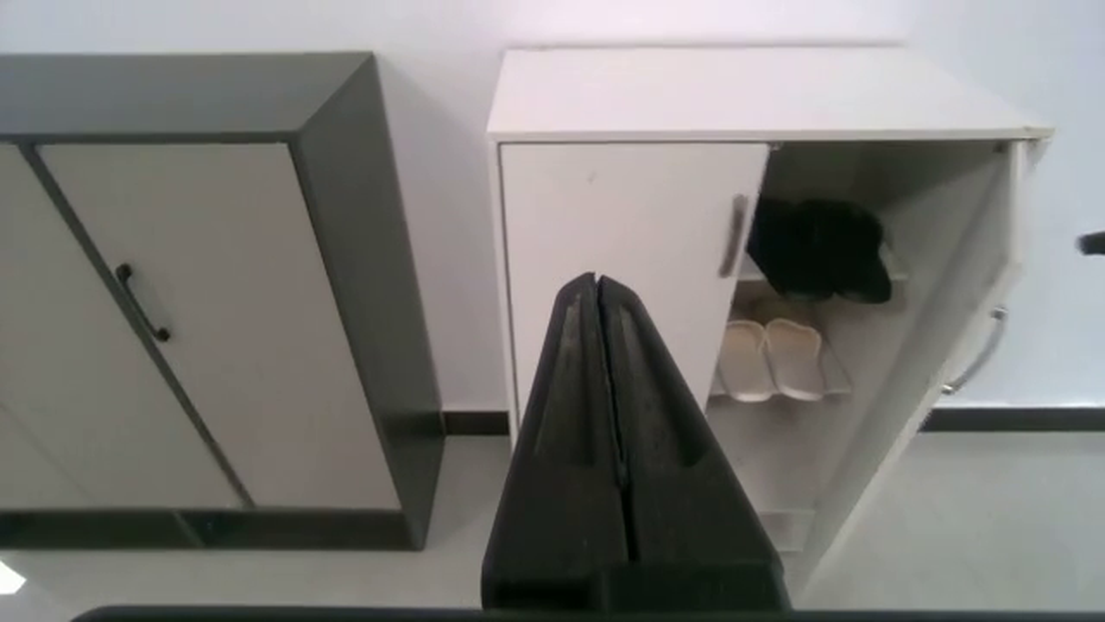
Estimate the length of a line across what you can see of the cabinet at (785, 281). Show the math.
Real size ≈ 51.3 cm
Edge pixels: (490, 114), (950, 374)
Size in the image = sqrt((950 - 490)^2 + (374 - 114)^2) = 528 px
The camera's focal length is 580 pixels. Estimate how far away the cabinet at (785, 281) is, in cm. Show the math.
Depth = focal length * real size / size in the image = 580 * 51.3 / 528 = 56.4 cm
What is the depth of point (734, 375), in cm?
76.1
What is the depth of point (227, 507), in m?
0.837
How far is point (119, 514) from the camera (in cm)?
86.9
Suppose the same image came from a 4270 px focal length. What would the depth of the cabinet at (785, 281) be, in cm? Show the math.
Depth = focal length * real size / size in the image = 4270 * 51.3 / 528 = 414.9 cm
